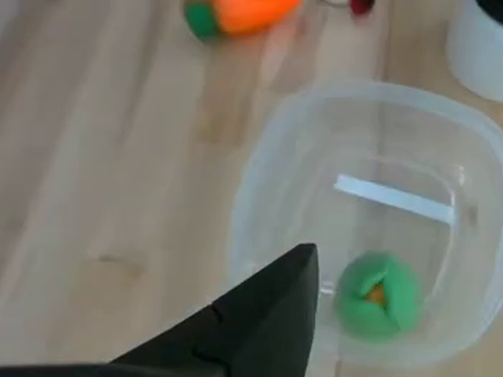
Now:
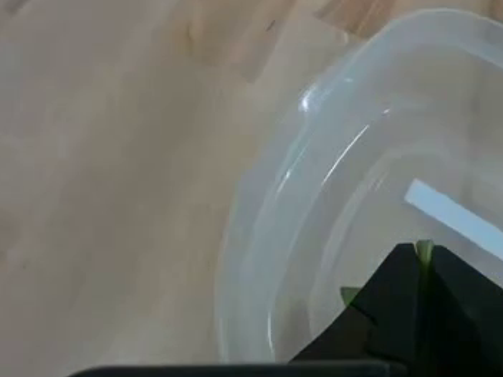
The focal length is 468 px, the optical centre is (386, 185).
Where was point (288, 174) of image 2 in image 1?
[267, 191]
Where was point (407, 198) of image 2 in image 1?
[336, 187]
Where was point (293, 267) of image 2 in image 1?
[277, 240]
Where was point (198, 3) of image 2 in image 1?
[202, 108]
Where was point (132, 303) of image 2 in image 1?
[204, 274]
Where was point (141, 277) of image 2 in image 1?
[205, 261]
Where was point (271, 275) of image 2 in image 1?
[267, 247]
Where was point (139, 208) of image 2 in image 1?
[197, 229]
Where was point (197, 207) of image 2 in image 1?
[224, 221]
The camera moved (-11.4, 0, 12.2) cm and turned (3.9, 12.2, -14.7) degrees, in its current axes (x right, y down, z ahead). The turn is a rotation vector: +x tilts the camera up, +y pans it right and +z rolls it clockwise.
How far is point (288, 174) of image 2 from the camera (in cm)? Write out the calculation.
Same point in image 1: (267, 191)
Lens distortion: small
With the camera's turn undone = (267, 191) rotated by (-3.9, -12.2, 14.7) degrees = (152, 178)
Shift in x = 152 − 288 = -136 px
Pixels from centre = 152 − 386 = -234 px
Depth = (focal length × move right − pixels from centre × move ahead) ÷ shift = (468 × (-11.4) − (-234) × 12.2) ÷ (-136) = (-5335.2 − (-2854.8)) ÷ (-136) = -2480.4 ÷ (-136) = 18.2 cm
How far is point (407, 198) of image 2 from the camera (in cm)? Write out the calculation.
Same point in image 1: (336, 187)
Lens distortion: small
With the camera's turn undone = (336, 187) rotated by (-3.9, -12.2, 14.7) degrees = (229, 193)
Shift in x = 229 − 407 = -178 px
Pixels from centre = 229 − 386 = -157 px
Depth = (focal length × move right − pixels from centre × move ahead) ÷ shift = (468 × (-11.4) − (-157) × 12.2) ÷ (-178) = (-5335.2 − (-1915.4)) ÷ (-178) = -3419.8 ÷ (-178) = 19.2 cm
